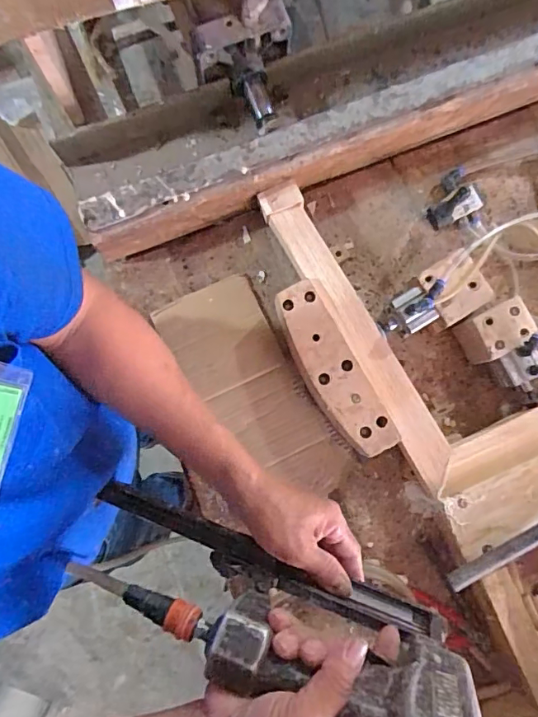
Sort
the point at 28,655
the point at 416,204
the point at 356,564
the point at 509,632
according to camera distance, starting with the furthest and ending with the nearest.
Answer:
the point at 28,655 > the point at 416,204 > the point at 509,632 > the point at 356,564

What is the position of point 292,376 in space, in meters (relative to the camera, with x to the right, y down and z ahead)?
(0.033, 0.025, 0.687)

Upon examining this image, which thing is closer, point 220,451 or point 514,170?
point 220,451

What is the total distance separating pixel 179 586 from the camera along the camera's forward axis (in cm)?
138.7

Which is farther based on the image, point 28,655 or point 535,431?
point 28,655

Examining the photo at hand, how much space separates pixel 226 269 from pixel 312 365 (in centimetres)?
19.3

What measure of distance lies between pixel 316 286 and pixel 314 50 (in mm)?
349

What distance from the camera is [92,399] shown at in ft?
1.472

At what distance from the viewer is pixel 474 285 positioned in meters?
0.657

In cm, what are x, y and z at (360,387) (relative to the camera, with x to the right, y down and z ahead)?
(12.0, 3.9, 64.1)

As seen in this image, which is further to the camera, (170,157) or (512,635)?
(170,157)

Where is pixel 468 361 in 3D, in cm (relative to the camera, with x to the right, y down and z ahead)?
(29.1, 0.4, 70.8)

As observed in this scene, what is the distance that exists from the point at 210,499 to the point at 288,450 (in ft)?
0.425

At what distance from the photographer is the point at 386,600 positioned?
1.508 feet

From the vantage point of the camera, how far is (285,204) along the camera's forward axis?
2.191ft

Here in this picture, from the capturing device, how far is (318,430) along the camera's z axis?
68.7 cm

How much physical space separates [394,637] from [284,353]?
379 millimetres

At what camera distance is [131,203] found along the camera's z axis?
2.040ft

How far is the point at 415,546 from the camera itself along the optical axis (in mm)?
677

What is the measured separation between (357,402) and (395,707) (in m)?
0.354

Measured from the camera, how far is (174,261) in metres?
0.713

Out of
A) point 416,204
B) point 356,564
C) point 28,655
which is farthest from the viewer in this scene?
point 28,655

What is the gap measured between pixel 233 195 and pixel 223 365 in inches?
9.15
